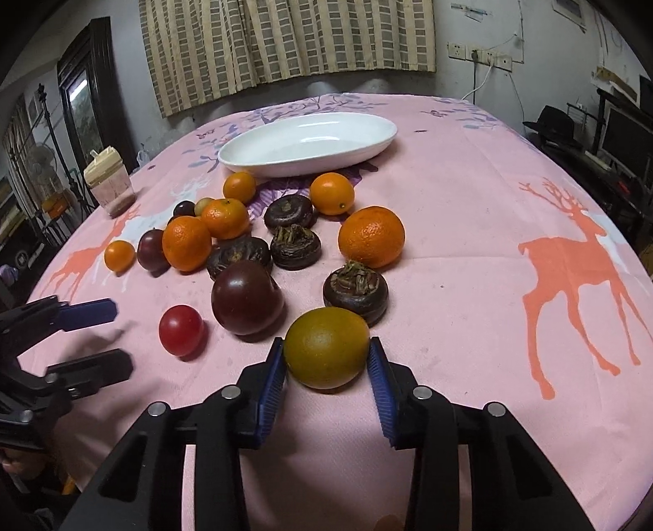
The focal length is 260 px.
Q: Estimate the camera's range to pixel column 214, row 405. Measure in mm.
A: About 66 mm.
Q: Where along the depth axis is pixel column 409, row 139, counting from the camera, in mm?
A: About 347 mm.
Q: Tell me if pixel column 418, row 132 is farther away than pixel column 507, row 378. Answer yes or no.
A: Yes.
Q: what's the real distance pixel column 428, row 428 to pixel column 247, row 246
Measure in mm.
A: About 152 mm.
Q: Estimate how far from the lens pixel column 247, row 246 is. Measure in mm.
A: About 170 mm.
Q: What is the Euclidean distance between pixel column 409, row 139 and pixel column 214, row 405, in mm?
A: About 405 mm.
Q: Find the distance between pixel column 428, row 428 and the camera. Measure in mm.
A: About 57 mm.
